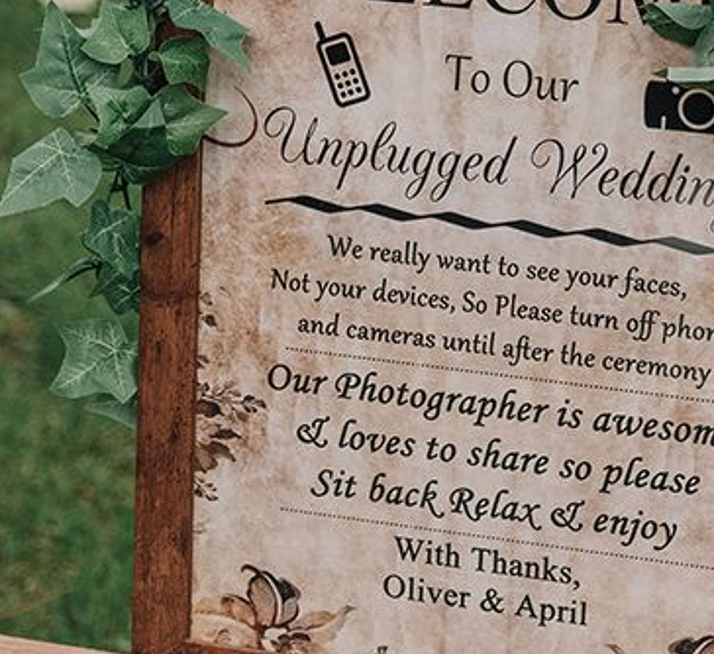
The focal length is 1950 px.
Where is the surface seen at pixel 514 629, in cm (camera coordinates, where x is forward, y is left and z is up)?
(151, -12, -23)

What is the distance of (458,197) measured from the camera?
4.71ft

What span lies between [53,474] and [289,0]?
1718mm

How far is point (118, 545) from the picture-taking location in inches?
114

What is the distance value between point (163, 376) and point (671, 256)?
0.41m

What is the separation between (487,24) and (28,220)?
2.34 meters

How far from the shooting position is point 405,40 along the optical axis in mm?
1417

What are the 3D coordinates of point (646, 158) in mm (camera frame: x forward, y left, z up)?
(1383, -207, 121)

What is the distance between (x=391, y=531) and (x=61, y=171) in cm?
37

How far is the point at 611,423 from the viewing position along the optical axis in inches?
57.0

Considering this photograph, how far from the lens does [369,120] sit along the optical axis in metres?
1.44

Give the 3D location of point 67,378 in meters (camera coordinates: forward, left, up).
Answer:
(1.57, 0.23, -0.04)

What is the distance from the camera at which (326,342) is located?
1.50 metres

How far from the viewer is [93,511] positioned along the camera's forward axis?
2957 mm

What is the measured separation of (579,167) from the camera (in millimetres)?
1399

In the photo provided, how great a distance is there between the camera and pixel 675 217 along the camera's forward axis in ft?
4.55

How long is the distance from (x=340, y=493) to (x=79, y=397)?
0.23 m

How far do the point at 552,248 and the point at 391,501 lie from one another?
0.80 feet
